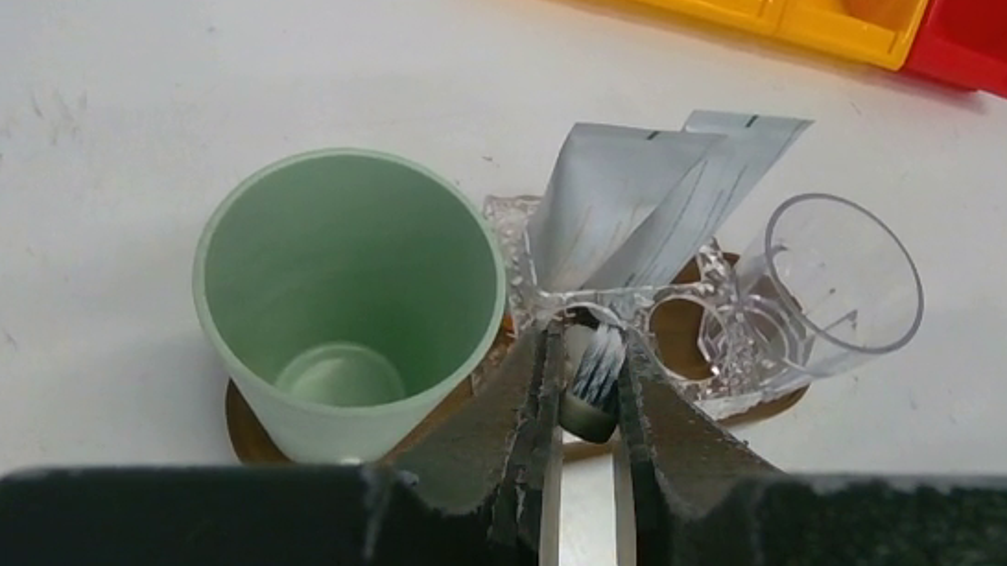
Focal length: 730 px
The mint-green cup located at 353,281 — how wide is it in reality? 8.7 cm.
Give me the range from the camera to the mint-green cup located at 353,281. 28.4 cm.
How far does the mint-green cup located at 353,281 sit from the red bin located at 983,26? 62.3 cm.
